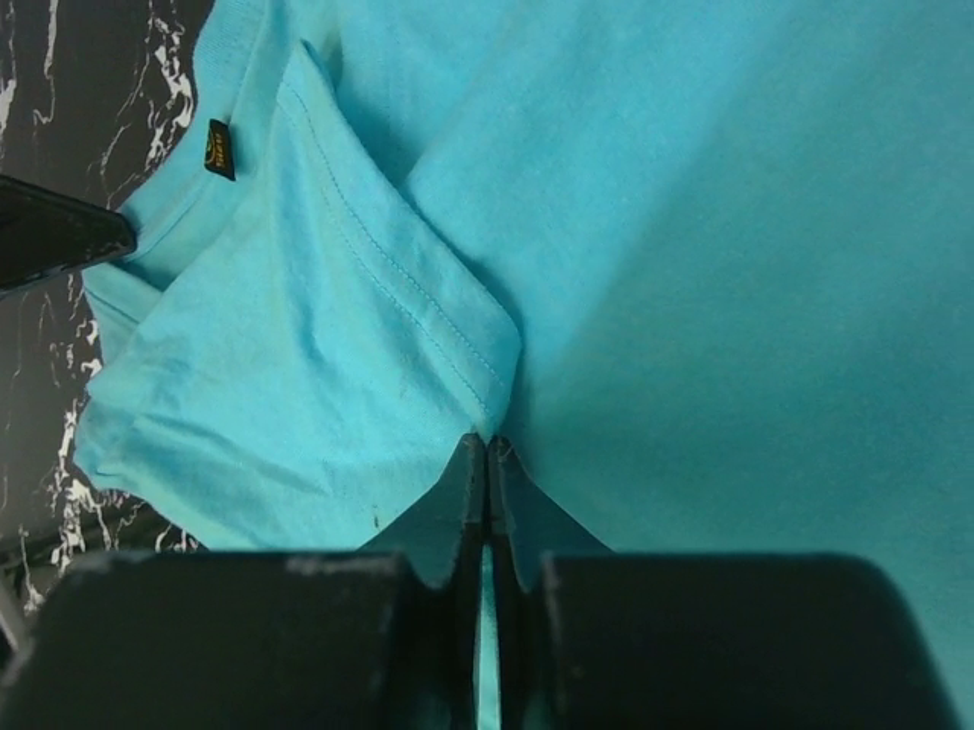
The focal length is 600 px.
(1) i need to know: does the small label go farther from the camera or closer to the camera when it's moved to the light turquoise t-shirt at [655, 242]?
Solution: closer
(2) what side of the gripper is the small label on, horizontally speaking, in this image?
Solution: left
(3) right or left: to end up in the horizontal centre of the frame, which way does the light turquoise t-shirt at [655, 242] move?
Solution: left
